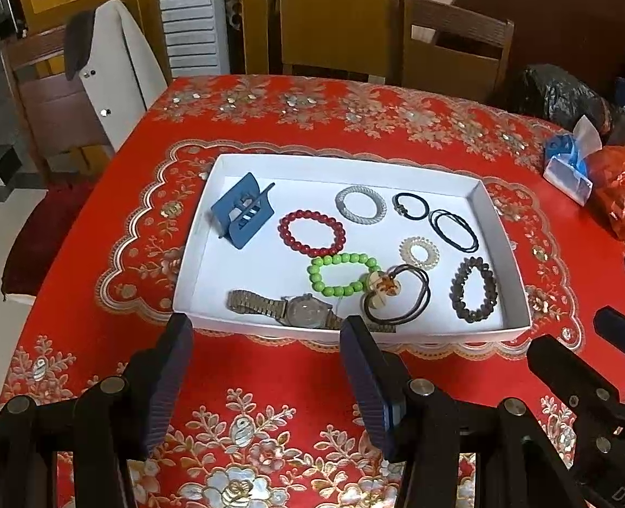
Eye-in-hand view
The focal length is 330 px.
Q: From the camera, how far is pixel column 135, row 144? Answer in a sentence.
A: The distance from the camera to pixel column 135, row 144 is 432 millimeters.
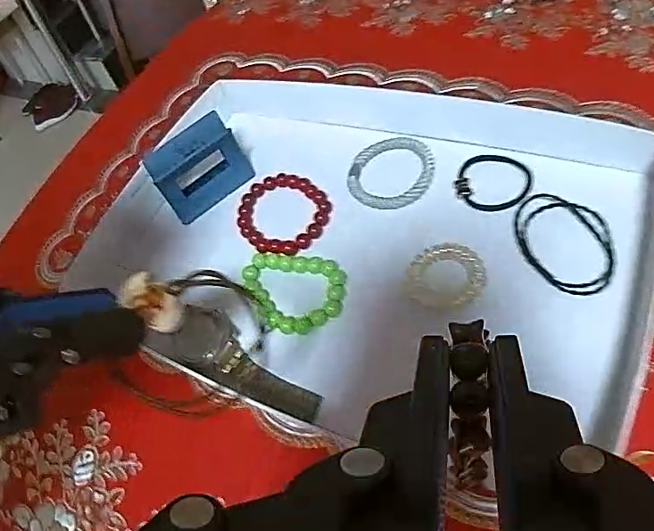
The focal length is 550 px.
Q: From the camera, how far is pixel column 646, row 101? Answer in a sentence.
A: The distance from the camera to pixel column 646, row 101 is 321 millimeters.
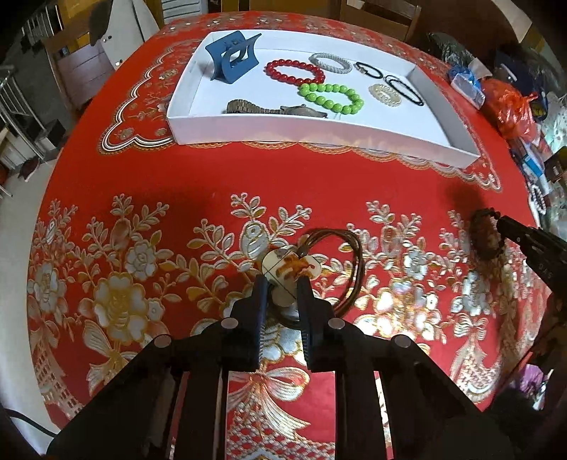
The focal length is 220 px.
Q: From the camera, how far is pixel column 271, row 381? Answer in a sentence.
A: The distance from the camera to pixel column 271, row 381 is 114 millimeters.
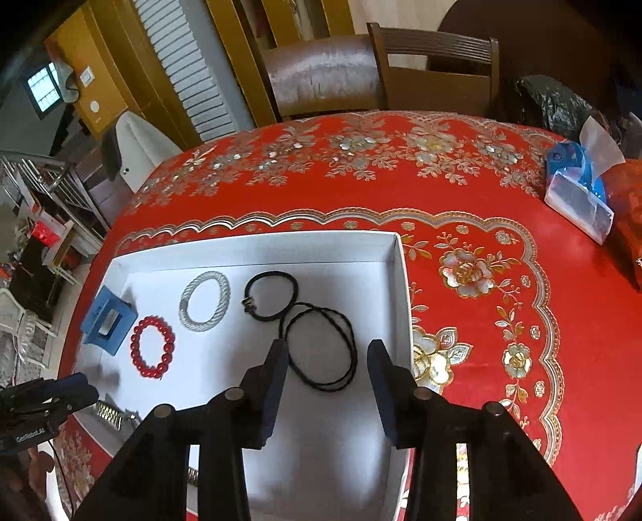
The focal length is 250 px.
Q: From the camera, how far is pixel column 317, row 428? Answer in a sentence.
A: The distance from the camera to pixel column 317, row 428 is 142 millimeters.
